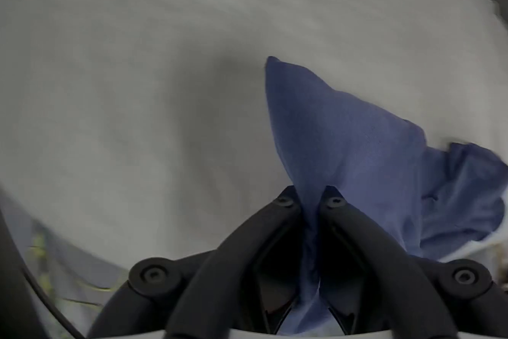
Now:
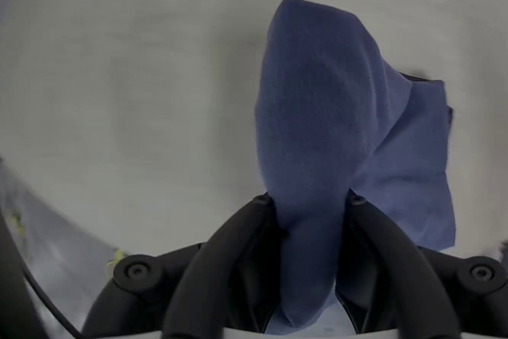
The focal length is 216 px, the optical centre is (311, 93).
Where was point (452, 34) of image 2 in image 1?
[332, 25]
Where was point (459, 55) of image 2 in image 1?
[336, 46]
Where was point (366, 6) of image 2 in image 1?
out of view
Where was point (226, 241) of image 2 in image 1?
on the gripper
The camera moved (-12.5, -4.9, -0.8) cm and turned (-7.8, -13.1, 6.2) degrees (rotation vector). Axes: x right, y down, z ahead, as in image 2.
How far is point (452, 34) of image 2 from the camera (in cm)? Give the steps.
Same point in image 1: (332, 25)
Lens distortion: too large to triangulate
Depth ≈ 26.0 cm
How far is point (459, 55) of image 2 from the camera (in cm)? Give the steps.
Same point in image 1: (336, 46)
Lens distortion: too large to triangulate
Depth ≈ 25.4 cm
